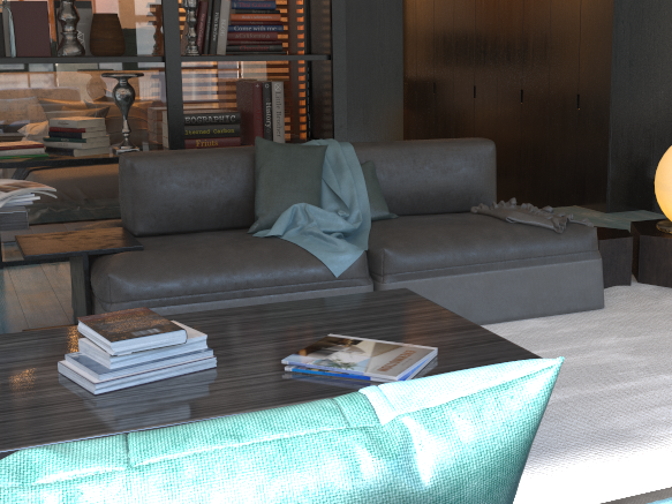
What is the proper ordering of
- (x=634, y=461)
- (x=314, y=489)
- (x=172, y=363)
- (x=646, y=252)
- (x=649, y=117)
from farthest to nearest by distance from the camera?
(x=649, y=117) → (x=646, y=252) → (x=634, y=461) → (x=172, y=363) → (x=314, y=489)

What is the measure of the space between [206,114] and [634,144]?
9.20ft

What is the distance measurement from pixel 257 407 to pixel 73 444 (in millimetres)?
1391

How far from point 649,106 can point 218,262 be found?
3.95m

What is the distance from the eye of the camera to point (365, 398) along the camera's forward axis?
3.24ft

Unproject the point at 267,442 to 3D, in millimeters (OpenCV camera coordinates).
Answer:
(-60, 171, 925)

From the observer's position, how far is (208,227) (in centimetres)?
420

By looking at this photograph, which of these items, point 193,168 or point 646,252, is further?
point 646,252

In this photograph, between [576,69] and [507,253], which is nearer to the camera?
[507,253]

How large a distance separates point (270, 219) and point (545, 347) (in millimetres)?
1173

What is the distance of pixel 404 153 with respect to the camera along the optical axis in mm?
4450

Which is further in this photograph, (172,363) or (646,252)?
(646,252)

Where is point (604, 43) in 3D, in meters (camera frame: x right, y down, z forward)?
(1.73, -1.35, 6.48)

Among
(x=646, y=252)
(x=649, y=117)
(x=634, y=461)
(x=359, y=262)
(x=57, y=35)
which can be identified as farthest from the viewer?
(x=649, y=117)

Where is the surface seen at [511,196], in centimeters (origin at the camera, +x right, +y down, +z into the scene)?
(134, -42, 776)

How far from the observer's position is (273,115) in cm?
592

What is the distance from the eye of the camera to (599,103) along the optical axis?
6583mm

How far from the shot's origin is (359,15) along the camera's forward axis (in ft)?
18.7

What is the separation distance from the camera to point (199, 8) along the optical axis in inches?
223

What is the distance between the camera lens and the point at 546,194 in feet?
23.9

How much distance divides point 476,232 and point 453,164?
54cm

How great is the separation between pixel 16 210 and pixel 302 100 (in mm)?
3050

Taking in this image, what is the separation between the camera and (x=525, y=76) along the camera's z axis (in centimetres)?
742
